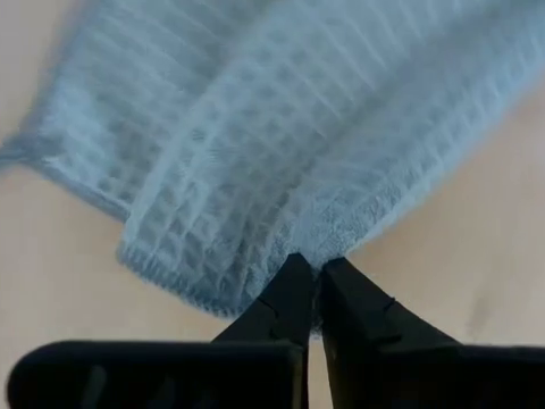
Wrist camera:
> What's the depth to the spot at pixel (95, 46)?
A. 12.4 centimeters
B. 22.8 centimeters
A
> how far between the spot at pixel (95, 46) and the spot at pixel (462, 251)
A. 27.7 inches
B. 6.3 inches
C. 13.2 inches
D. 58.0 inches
B
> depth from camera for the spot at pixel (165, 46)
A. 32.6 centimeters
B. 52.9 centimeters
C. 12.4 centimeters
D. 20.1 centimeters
C
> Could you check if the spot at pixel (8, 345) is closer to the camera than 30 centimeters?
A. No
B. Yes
B
